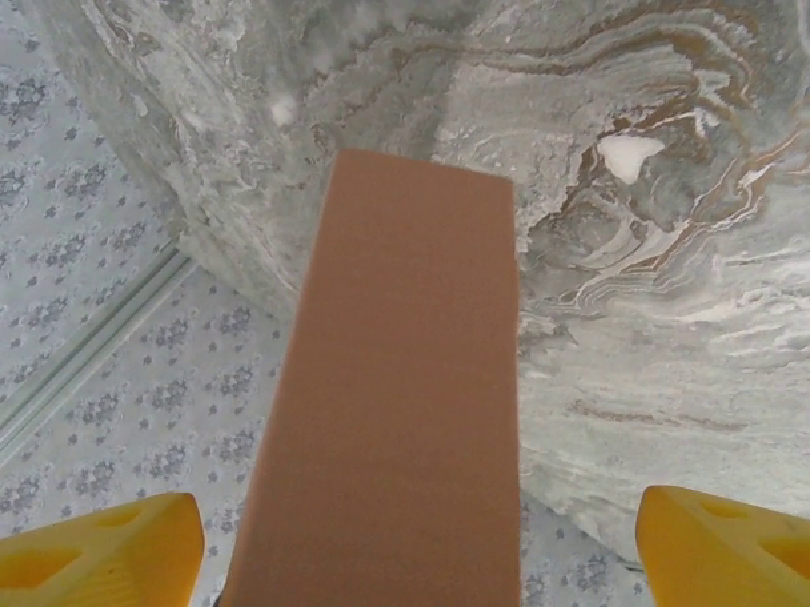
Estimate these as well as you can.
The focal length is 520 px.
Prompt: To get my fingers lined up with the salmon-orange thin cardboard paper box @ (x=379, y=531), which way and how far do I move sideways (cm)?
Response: left 0.6 cm

